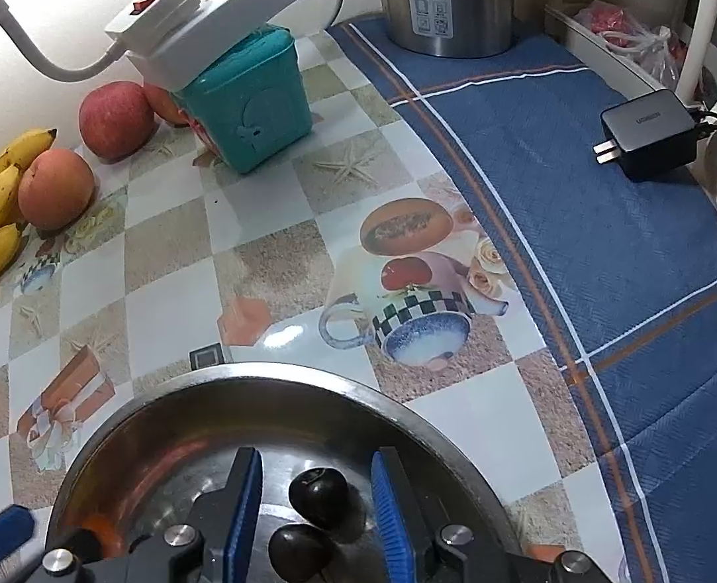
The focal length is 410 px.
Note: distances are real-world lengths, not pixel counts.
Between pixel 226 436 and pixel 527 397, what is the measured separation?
0.478 ft

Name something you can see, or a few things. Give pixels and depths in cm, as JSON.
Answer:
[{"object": "table", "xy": [567, 218], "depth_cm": 22.2}]

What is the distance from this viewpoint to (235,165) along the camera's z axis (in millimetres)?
266

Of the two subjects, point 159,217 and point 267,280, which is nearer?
point 267,280

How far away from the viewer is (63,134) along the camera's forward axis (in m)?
0.33

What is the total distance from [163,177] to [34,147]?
0.15m

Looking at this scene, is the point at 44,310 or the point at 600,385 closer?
the point at 600,385

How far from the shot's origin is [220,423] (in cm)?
17.6

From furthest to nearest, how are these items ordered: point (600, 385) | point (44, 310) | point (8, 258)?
point (8, 258) > point (44, 310) > point (600, 385)

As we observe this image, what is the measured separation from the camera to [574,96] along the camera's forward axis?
0.923 feet

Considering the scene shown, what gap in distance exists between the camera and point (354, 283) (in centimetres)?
21.5

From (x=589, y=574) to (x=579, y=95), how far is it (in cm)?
35.0

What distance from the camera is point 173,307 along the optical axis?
225 millimetres

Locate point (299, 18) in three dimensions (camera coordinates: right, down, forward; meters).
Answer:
(-0.051, -0.292, 0.356)

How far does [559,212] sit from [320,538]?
220mm

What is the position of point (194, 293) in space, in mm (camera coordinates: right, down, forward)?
(-97, 0, 228)

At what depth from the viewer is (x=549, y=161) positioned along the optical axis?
0.806 feet

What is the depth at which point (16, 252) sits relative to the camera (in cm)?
29.5
